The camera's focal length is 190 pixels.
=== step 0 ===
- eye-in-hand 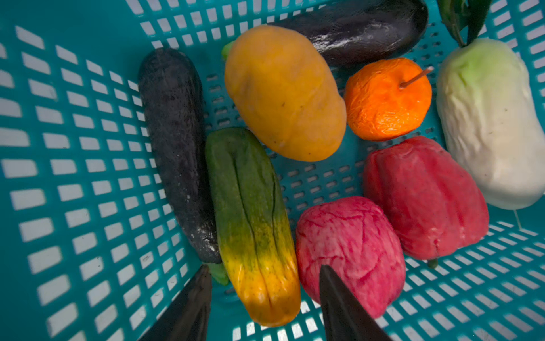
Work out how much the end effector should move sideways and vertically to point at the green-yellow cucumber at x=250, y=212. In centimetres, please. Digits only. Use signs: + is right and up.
(-0.9, +1.2)
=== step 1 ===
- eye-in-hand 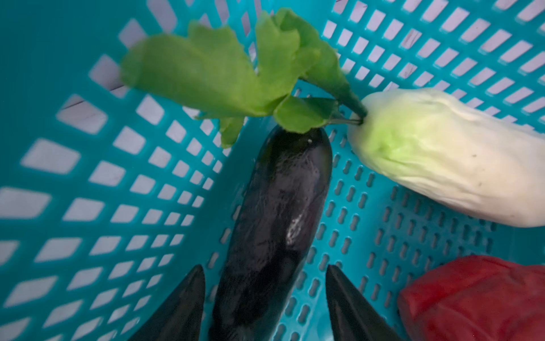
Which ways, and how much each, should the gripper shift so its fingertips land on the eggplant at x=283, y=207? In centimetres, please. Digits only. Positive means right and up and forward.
(+0.7, +3.8, +0.3)
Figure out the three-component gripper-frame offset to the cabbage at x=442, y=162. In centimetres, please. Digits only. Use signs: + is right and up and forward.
(+8.4, +4.9, +2.0)
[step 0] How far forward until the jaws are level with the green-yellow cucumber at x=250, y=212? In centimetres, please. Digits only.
3.2
